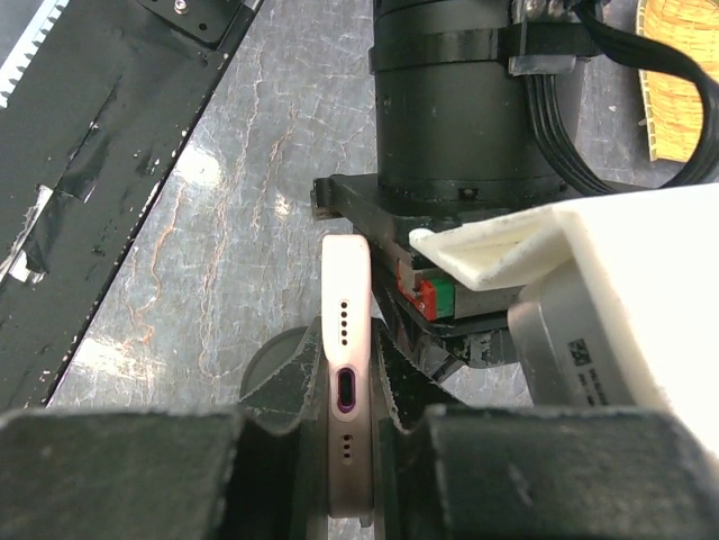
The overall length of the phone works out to 65 mm.
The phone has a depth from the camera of 105 mm.
